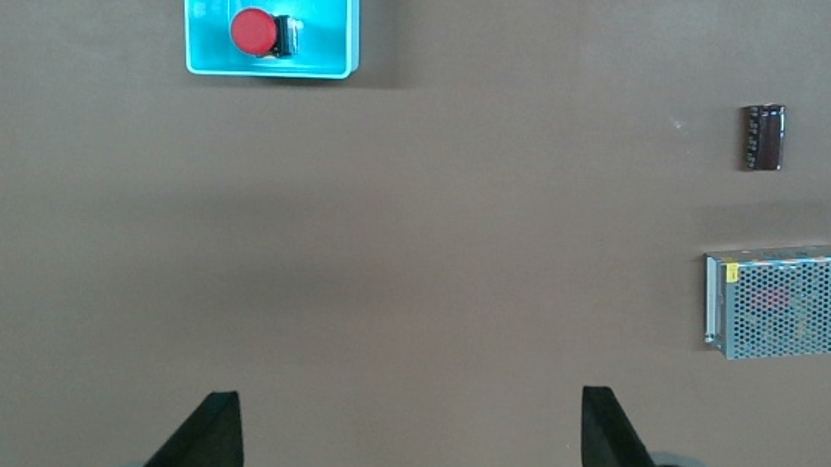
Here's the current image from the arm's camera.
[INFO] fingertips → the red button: 40.5 centimeters
